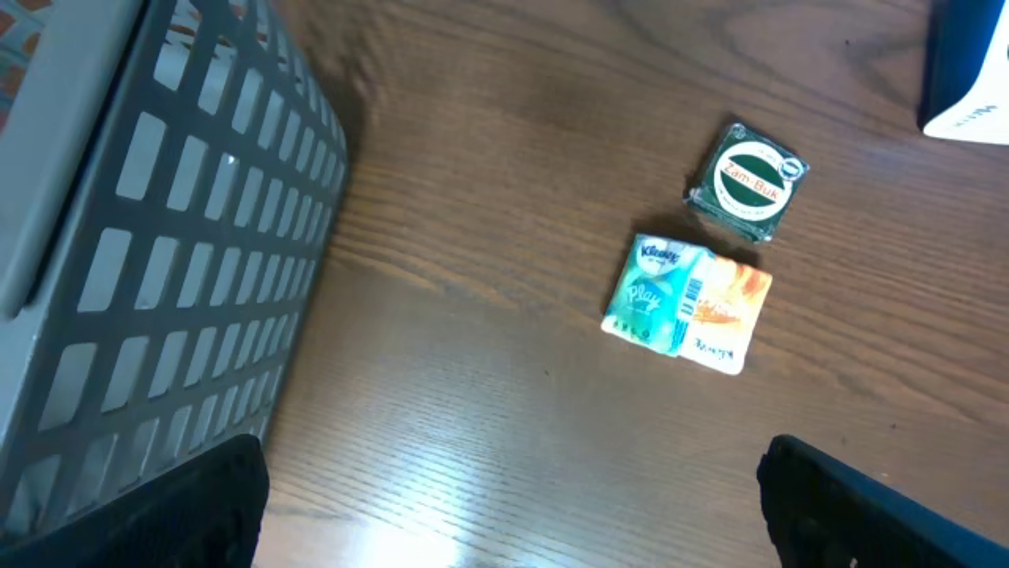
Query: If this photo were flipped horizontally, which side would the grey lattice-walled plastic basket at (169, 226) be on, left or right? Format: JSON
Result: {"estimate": "right"}
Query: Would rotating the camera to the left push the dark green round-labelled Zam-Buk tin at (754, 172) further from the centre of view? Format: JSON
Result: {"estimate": "yes"}
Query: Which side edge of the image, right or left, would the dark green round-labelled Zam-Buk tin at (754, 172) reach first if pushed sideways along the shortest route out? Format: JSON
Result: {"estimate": "right"}
